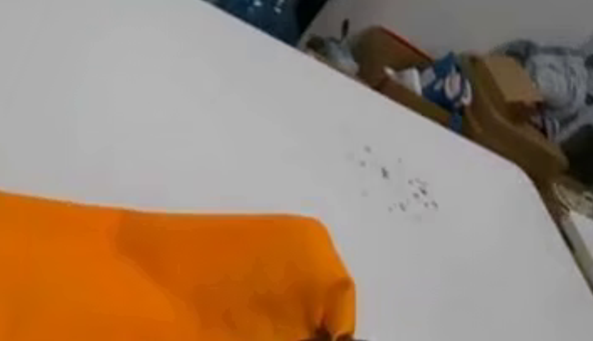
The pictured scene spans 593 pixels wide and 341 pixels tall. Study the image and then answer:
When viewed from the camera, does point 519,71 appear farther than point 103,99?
Yes

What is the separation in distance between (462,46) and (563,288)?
1.944 metres

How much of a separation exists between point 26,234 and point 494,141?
2.129m

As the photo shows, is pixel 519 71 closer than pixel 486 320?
No

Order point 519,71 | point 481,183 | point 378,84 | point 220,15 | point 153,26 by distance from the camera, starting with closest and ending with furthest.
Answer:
point 153,26 < point 220,15 < point 481,183 < point 378,84 < point 519,71

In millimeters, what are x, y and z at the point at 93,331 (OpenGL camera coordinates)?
(-100, -80, -268)

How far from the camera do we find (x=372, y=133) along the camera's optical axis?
59.5 cm

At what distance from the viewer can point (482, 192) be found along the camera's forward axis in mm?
672

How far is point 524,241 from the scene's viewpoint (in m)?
0.655

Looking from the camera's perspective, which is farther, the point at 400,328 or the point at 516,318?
the point at 516,318

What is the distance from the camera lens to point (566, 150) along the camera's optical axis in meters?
2.591

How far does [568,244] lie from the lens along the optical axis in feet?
2.546

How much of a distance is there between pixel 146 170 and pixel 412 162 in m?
0.334

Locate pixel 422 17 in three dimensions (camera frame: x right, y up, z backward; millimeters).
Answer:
(512, 614, -2279)

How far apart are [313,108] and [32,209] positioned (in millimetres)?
319

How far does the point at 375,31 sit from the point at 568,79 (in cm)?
86.7

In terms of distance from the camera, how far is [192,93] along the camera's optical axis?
0.452 meters

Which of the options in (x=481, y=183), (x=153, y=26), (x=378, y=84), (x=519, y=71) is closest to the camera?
(x=153, y=26)

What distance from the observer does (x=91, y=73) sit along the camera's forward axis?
1.300 ft

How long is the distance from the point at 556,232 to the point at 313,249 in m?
0.589

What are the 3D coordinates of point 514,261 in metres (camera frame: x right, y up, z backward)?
(0.245, -0.102, -0.606)

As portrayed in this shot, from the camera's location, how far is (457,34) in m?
2.369

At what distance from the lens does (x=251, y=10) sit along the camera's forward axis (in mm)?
1732
